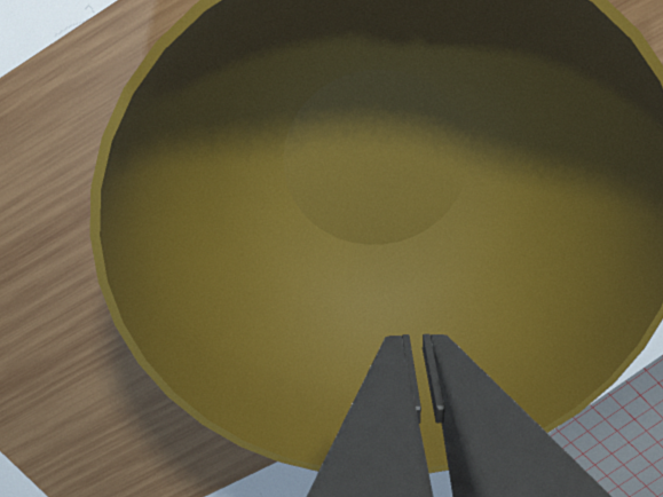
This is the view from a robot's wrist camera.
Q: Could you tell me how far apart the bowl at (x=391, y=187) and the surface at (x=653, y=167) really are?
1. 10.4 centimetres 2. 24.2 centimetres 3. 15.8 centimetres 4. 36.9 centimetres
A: 1. 10.4 centimetres
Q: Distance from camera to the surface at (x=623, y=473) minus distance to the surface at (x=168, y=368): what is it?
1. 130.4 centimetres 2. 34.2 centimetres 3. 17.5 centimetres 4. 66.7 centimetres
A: 1. 130.4 centimetres
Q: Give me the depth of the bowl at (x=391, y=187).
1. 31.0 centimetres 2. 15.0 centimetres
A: 1. 31.0 centimetres
